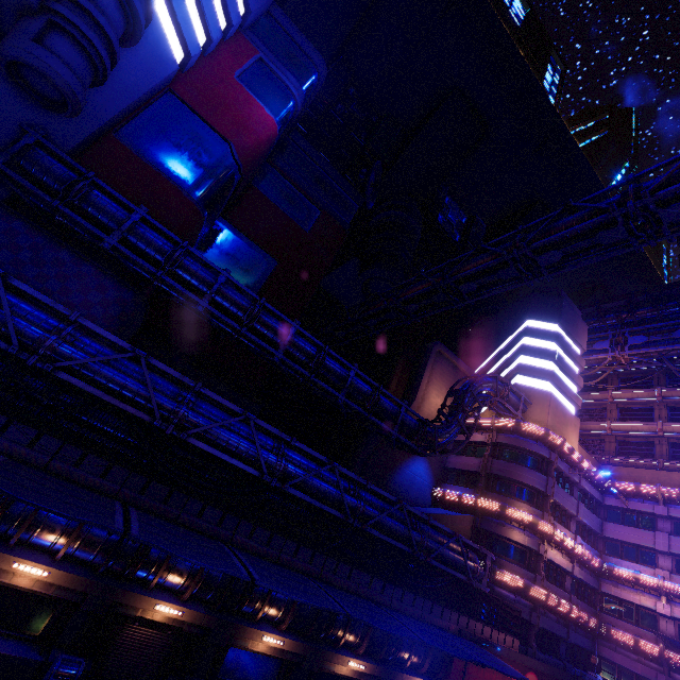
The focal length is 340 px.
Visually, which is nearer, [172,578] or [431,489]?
[172,578]

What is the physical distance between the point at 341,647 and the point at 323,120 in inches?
2445

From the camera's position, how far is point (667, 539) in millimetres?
29375

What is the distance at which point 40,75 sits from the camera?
12.7m

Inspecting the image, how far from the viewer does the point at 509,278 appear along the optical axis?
20453mm

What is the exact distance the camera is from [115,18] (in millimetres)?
14328

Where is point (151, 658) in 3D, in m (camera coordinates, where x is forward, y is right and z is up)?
(13.30, -7.38, -12.45)

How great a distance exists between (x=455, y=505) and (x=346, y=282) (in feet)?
100

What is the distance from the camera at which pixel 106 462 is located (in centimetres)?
1317

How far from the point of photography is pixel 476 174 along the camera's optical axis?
63438 mm

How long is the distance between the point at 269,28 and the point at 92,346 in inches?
1167

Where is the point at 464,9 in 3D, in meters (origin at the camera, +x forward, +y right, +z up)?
(48.28, 17.73, 47.00)

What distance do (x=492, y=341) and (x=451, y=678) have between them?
3156 centimetres

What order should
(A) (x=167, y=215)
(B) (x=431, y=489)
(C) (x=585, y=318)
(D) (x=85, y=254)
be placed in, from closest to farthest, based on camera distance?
(D) (x=85, y=254) → (A) (x=167, y=215) → (B) (x=431, y=489) → (C) (x=585, y=318)

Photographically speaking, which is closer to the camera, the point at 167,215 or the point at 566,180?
the point at 167,215

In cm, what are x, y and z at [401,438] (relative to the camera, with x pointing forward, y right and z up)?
(2388, 429, -690)

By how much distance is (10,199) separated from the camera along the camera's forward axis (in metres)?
15.9

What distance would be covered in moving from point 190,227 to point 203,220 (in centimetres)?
139

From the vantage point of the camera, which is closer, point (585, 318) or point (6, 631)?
point (6, 631)

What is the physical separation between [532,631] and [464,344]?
28.9 metres

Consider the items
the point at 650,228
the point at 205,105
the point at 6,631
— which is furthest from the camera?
the point at 205,105

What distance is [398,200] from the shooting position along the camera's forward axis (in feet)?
157

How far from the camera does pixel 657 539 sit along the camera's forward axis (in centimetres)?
2988
